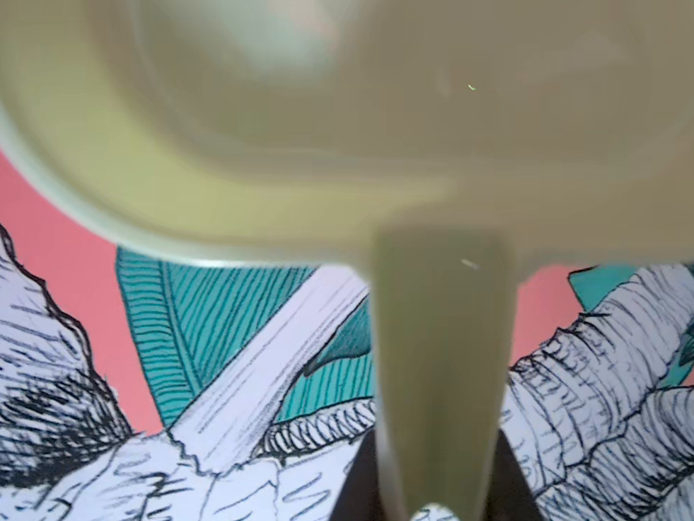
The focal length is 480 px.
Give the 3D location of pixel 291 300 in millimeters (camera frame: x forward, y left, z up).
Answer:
(420, 42, -28)

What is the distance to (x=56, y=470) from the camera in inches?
16.05

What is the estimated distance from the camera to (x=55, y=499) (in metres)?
0.405

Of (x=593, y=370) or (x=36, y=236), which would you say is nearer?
(x=593, y=370)

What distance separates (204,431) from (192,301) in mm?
92

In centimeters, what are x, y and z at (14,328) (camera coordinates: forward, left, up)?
(42.6, 24.4, -4.3)

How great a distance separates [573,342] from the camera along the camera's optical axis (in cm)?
40.6

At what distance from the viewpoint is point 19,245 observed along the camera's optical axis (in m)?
0.437

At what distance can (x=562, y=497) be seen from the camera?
389mm

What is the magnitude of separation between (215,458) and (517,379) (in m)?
0.241

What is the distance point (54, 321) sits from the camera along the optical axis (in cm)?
42.5

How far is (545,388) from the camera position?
0.402 meters

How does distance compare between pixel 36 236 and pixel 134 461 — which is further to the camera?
pixel 36 236

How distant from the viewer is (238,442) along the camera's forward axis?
1.330ft

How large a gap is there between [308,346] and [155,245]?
0.365 meters

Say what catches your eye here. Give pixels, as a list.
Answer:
- pale dustpan [415,14]

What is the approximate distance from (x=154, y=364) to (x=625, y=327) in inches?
15.50
